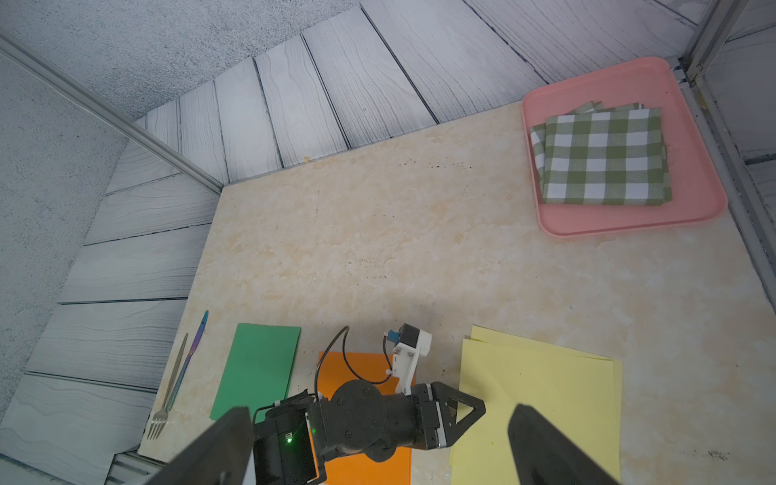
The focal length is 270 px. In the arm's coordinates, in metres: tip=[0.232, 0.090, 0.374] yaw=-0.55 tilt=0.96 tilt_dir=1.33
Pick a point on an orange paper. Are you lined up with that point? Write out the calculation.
Orange paper: pixel (343, 469)
Going straight down, the gripper lands at: (482, 395)
Error right in the picture ≈ -0.225 m
Error up in the picture ≈ -0.102 m
Picture right, in the arm's axes = (cos(yaw), sin(yaw)) = (cos(-0.55), sin(-0.55)) = (0.853, -0.523)
Picture up, in the arm's axes = (-sin(yaw), cos(yaw)) = (0.523, 0.853)
Move = error right × picture right + error up × picture up = -0.225 × (0.853, -0.523) + (-0.102) × (0.523, 0.853) = (-0.245, 0.031) m
New position = tip + move = (0.232, 0.090) + (-0.245, 0.031) = (-0.013, 0.121) m
Distance to move = √((-0.245)² + 0.031²) = 0.247 m
Lined up (within 0.02 m)? 0.247 ≥ 0.02, so no
